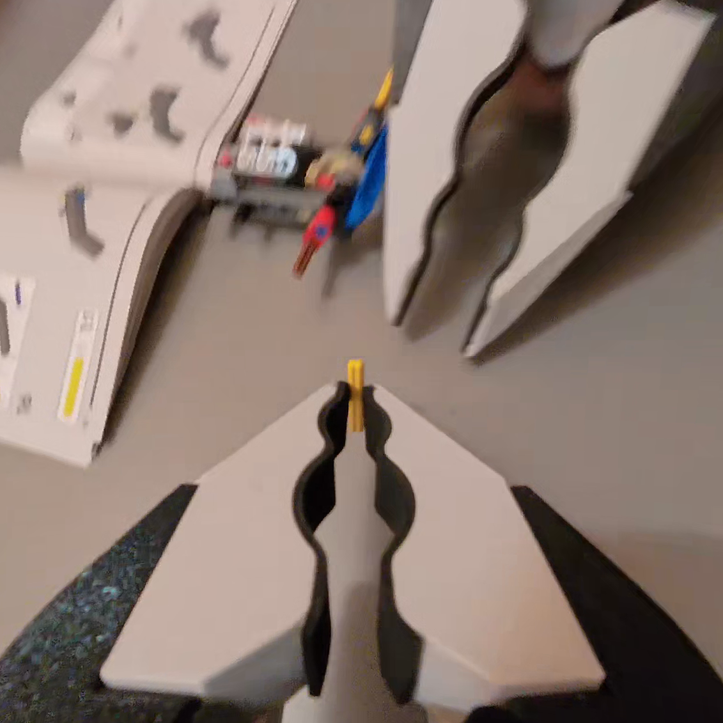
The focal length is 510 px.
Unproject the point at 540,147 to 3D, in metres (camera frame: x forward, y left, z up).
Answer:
(0.234, -0.074, 0.084)

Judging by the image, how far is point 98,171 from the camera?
258mm

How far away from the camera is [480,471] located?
98 mm

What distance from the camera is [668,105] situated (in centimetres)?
14.8

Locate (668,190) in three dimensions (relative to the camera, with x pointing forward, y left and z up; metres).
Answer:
(0.215, -0.119, 0.062)

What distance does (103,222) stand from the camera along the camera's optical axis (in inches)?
8.49

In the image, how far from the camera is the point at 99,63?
29.5 cm

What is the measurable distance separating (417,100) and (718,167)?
0.134m

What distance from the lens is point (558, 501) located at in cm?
16.3

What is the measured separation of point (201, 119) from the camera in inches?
10.33

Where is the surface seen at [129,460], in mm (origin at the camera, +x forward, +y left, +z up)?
(189, 88, -40)

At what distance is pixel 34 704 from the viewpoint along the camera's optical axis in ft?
0.179

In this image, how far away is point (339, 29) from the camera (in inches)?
11.30
